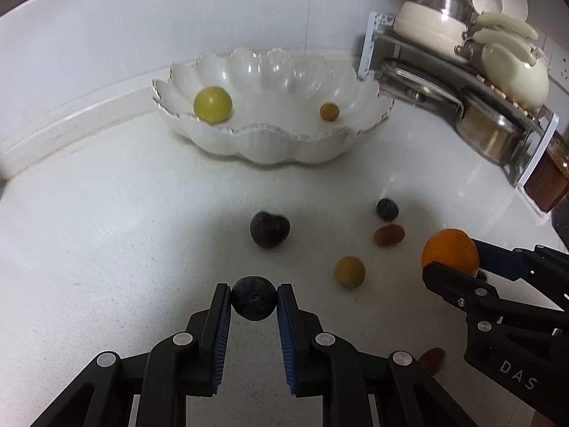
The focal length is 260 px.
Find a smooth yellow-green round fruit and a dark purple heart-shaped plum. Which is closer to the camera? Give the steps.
Smooth yellow-green round fruit: pixel (213, 105), depth ≈ 27.5 cm
Dark purple heart-shaped plum: pixel (270, 230), depth ≈ 18.5 cm
Compare the depths: 18.5 < 27.5
Closer: dark purple heart-shaped plum
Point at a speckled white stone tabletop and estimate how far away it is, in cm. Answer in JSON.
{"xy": [90, 243], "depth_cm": 19.7}
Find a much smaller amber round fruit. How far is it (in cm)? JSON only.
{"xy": [329, 111], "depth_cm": 30.0}
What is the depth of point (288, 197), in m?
0.233
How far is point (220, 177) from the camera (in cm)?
25.0
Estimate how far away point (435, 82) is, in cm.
38.8
